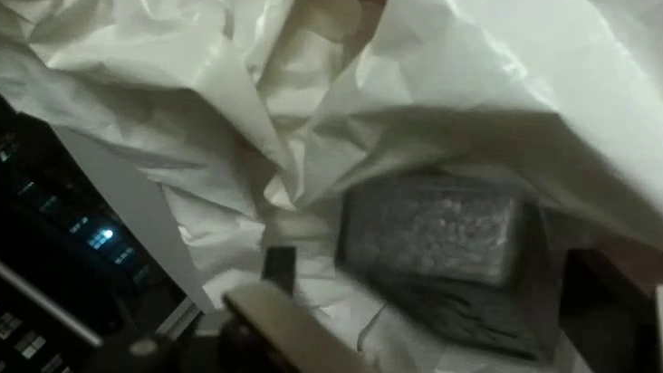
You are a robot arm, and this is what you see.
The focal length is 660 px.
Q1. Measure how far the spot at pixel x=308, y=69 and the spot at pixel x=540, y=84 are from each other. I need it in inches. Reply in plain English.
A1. A string stretched from the spot at pixel x=308, y=69 to the spot at pixel x=540, y=84 would measure 3.3 in.

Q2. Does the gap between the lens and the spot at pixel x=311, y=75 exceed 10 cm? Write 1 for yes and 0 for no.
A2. 1

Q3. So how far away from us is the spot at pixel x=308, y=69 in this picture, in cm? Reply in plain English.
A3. Seen from the camera, the spot at pixel x=308, y=69 lies at a depth of 20.5 cm.

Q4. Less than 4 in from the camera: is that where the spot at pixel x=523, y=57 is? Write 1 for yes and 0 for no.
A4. 0

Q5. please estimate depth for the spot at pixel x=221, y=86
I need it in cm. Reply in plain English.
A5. The distance from the camera to the spot at pixel x=221, y=86 is 17.6 cm.

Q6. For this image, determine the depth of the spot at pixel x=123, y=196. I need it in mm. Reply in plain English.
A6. Measured from the camera, the spot at pixel x=123, y=196 is 489 mm away.

